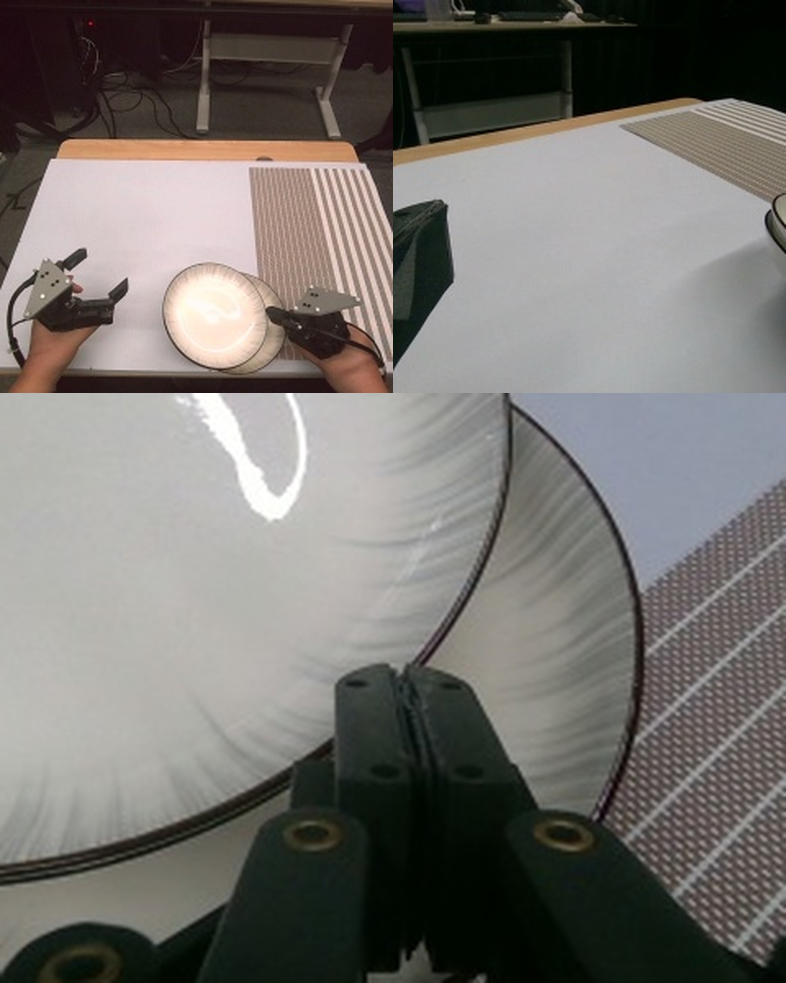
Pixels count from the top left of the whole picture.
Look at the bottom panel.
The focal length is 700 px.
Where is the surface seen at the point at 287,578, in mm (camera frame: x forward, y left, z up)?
(169, 26, 26)

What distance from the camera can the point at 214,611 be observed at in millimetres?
166

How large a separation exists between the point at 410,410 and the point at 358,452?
17 millimetres

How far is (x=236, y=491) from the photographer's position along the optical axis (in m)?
0.179

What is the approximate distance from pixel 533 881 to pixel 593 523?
10.9 centimetres

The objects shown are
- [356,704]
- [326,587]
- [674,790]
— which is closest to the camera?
[356,704]

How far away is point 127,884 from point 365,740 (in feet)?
0.186

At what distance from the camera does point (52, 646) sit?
159 millimetres

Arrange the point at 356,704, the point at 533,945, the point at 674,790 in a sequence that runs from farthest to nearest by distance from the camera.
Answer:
the point at 674,790 → the point at 356,704 → the point at 533,945

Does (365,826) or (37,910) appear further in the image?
(37,910)

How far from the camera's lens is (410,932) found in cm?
8.2

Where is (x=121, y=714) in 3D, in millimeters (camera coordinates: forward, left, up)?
(150, 60, -6)

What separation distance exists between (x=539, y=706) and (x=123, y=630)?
9.7cm

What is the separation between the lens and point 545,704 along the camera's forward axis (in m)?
0.140

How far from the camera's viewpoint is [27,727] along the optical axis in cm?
14.7

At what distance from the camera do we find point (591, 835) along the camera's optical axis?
0.072 meters

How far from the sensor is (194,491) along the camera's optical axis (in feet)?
0.586

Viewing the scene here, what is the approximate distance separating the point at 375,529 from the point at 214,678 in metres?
0.054

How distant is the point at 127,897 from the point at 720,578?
6.02 inches

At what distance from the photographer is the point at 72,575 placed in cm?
16.7

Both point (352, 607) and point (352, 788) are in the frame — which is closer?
point (352, 788)

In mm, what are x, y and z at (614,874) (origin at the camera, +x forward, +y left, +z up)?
(65, -20, -17)

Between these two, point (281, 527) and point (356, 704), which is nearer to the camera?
point (356, 704)
